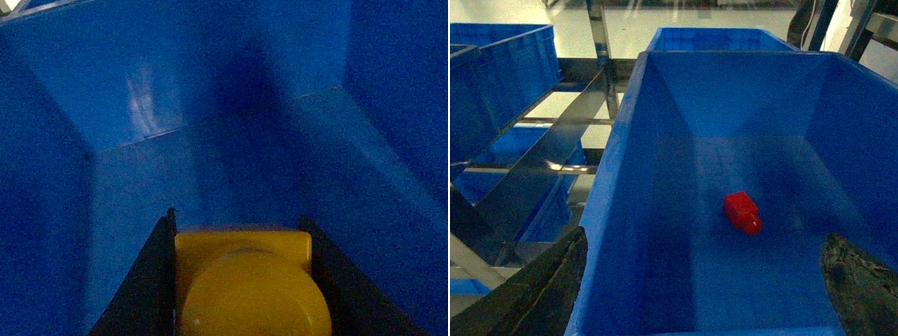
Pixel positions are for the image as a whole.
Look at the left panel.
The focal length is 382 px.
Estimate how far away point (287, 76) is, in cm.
41.1
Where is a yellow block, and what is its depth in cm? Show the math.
Position in the image: (252, 309)
Edges: (176, 296), (323, 296)
Size in pixels = 323 - 176 = 147 px
Actual size ≈ 2.8 cm
Depth = focal length * actual size / size in pixels = 382 * 2.8 / 147 = 7.3 cm
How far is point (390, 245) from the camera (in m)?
0.291
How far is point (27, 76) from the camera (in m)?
0.358
